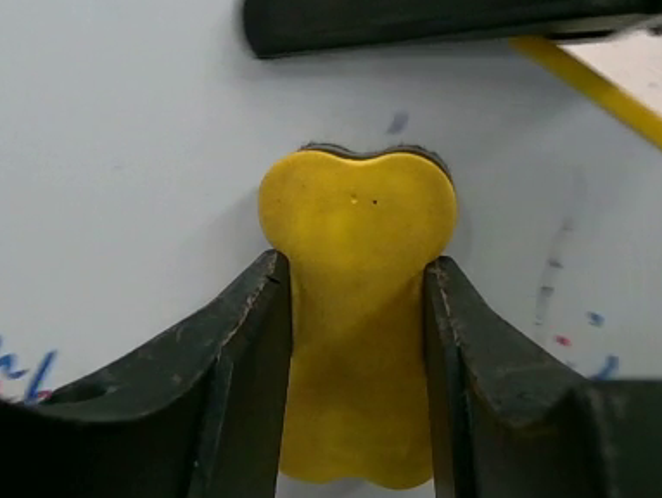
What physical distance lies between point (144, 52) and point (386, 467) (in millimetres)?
104

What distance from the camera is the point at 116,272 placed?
0.531 feet

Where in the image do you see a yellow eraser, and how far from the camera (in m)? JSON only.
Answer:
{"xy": [356, 225], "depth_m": 0.134}

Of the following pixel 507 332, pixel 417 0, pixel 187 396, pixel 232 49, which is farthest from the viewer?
pixel 232 49

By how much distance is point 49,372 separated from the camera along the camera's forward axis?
17.0 centimetres

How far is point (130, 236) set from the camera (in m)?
0.160

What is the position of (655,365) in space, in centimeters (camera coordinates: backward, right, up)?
(-15.0, 7.4, -2.7)

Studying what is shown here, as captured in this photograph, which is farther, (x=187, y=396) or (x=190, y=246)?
(x=190, y=246)

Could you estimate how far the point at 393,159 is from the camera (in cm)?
13.2

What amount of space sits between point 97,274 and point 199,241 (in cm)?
2.6

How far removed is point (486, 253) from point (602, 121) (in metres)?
0.038

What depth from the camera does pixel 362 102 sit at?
145 millimetres

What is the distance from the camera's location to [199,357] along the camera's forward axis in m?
0.091

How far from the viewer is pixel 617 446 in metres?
0.034

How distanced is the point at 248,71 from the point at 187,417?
0.301 feet

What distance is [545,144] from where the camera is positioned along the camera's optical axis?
5.58 inches

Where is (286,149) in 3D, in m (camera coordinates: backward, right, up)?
(-0.150, -0.010, 0.022)

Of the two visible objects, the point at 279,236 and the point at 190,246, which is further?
the point at 190,246
